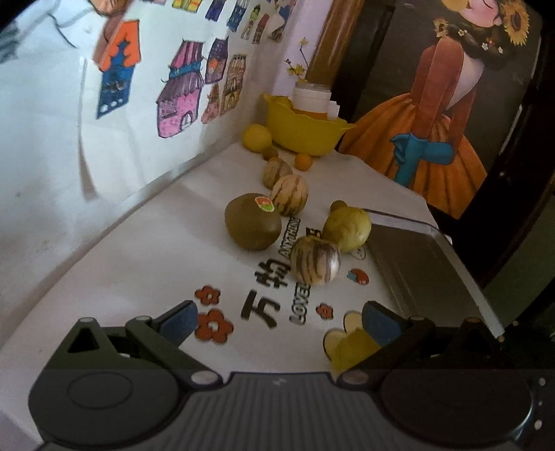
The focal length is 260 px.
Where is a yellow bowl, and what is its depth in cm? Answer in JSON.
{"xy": [301, 133], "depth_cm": 49.6}
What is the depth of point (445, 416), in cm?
3.8
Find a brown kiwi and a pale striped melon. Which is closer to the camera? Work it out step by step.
Brown kiwi: at (253, 223), depth: about 24.8 cm
Pale striped melon: at (290, 191), depth: about 32.1 cm
Comparison: 24.8 < 32.1
Closer: brown kiwi
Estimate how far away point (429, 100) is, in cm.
68.9
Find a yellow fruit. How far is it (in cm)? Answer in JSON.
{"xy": [257, 136], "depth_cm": 46.7}
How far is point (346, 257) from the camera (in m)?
0.315
